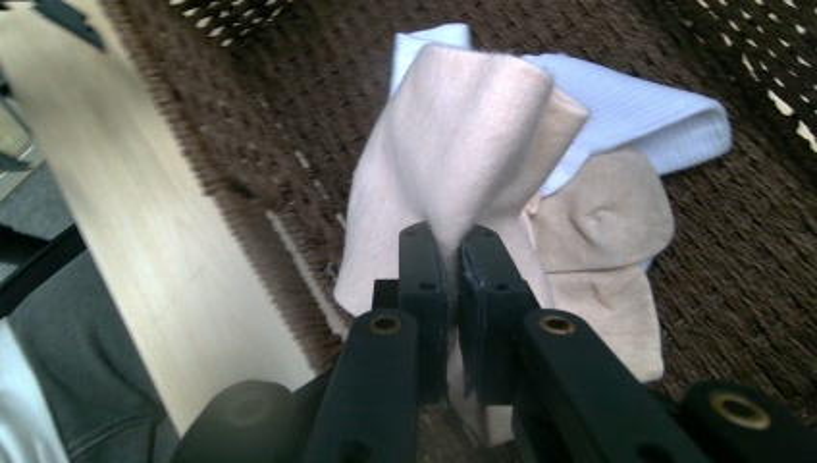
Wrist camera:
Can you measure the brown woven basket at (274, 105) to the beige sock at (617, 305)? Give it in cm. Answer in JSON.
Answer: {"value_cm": 24.7}
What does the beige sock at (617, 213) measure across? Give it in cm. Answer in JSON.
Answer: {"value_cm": 6.7}
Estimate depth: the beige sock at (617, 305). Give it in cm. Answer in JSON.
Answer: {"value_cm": 21.4}
